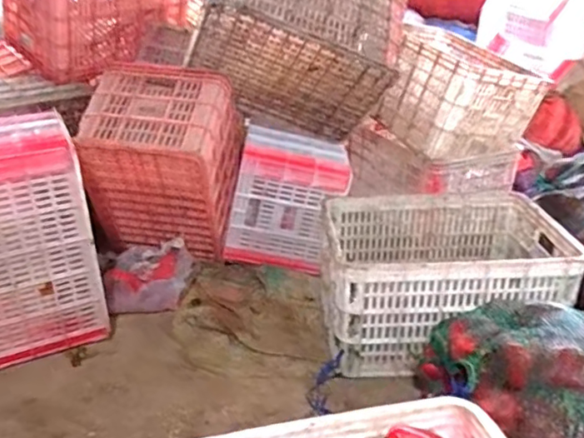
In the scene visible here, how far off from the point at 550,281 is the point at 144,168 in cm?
90.8

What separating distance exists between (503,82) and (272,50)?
0.64m

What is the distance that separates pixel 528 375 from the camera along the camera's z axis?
2.880ft

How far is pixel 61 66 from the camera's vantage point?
1.59 m

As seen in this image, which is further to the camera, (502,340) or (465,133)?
(465,133)

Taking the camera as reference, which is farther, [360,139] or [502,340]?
[360,139]

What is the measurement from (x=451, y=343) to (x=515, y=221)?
54.2cm

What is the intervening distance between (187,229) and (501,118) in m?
0.92

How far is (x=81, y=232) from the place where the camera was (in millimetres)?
1166

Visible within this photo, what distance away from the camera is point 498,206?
4.582ft

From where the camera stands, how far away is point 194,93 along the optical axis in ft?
4.49

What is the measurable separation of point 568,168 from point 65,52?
149.3 centimetres

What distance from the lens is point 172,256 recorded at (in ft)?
4.50

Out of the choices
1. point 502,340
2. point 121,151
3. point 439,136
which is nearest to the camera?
point 502,340

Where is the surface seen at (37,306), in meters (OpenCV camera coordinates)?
(-0.558, 0.191, 1.200)

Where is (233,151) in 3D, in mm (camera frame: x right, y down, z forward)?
(-158, -183, 1499)

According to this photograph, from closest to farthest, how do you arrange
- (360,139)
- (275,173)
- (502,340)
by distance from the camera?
(502,340), (275,173), (360,139)

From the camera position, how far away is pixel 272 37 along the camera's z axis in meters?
1.28

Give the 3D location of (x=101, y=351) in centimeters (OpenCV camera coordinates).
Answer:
(-44.6, 31.1, 128.5)

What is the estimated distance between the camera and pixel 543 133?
2269 mm

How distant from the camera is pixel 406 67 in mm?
1660

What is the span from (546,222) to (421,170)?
0.43 metres

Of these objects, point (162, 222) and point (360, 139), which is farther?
point (360, 139)
